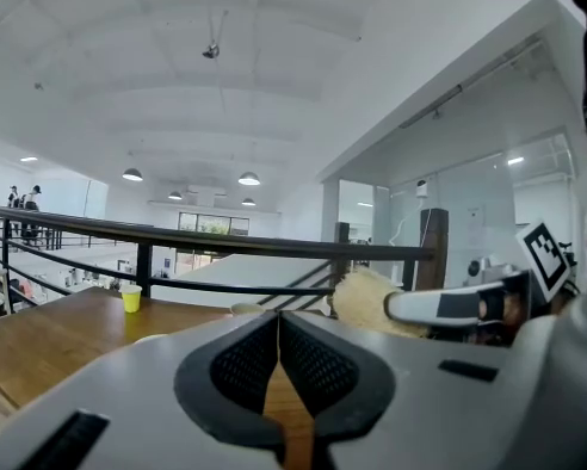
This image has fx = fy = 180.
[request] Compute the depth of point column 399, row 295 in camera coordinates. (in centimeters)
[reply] about 14 centimetres
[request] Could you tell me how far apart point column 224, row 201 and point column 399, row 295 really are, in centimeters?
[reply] about 578 centimetres
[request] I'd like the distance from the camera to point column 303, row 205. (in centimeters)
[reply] about 413 centimetres
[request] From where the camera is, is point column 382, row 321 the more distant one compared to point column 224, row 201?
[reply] no
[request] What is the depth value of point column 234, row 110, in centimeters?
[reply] about 311 centimetres
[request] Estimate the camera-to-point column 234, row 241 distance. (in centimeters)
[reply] about 73 centimetres
